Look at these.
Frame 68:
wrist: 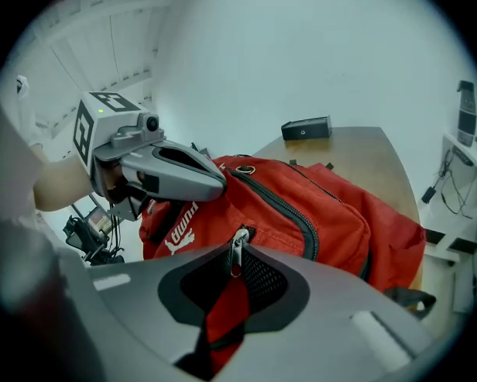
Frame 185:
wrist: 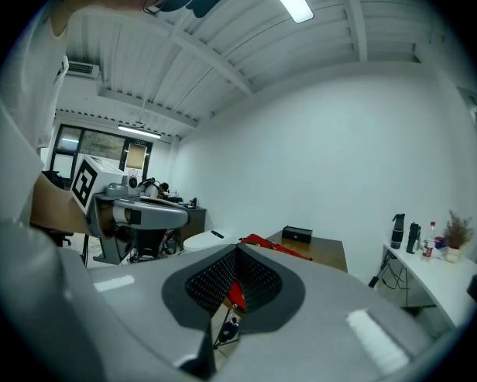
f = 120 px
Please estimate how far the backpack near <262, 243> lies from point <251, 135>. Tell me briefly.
About 1464 mm.
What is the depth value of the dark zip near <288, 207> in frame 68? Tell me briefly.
Depth: 112 mm.
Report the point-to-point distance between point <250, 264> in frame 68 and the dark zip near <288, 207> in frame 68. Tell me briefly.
It's about 65 mm.
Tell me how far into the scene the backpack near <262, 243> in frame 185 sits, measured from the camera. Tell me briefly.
Looks like 509 mm.
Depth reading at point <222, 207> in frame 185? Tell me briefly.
1842 mm, roughly.
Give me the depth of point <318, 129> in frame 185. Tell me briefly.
The depth is 964 mm.
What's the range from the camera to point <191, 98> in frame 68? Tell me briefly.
It's 1252 mm away.
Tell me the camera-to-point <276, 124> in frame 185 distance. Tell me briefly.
Somewhere near 1292 mm.
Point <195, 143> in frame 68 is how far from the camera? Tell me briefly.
The camera is 2014 mm from point <195, 143> in frame 68.
